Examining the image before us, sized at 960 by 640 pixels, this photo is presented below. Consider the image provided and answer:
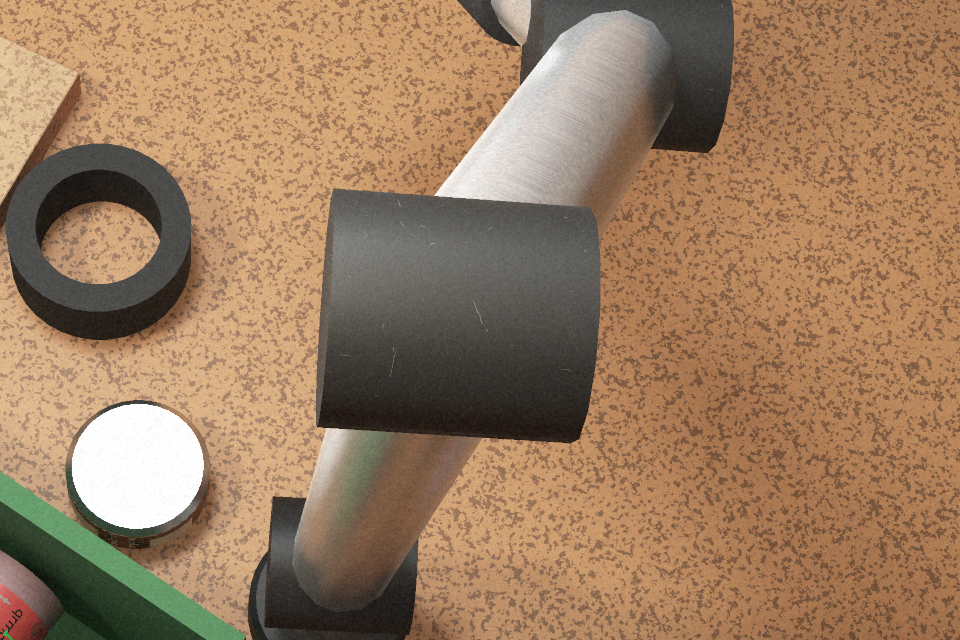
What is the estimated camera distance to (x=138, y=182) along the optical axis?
1.38 m

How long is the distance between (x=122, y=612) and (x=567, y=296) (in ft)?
2.07

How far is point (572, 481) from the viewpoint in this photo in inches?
54.86

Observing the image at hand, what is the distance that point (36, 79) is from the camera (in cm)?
141.3

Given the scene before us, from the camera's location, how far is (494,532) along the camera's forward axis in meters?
1.38

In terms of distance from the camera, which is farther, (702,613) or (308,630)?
(702,613)

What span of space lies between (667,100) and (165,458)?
53.1cm

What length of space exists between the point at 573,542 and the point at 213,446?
8.99 inches

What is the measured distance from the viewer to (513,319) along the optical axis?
657 mm

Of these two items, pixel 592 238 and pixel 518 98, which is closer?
pixel 592 238

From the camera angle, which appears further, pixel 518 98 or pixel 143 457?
pixel 143 457

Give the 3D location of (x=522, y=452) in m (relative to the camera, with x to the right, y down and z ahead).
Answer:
(0.026, 0.082, 1.396)

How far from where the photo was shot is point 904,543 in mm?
1406

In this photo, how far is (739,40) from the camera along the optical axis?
1.52 metres

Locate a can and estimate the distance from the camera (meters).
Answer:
[138,474], 1.324 meters

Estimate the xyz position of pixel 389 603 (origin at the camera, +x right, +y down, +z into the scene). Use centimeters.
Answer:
(-4.9, 15.3, 121.3)

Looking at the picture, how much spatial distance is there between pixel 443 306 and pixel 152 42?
2.806 feet

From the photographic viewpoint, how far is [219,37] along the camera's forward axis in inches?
58.02
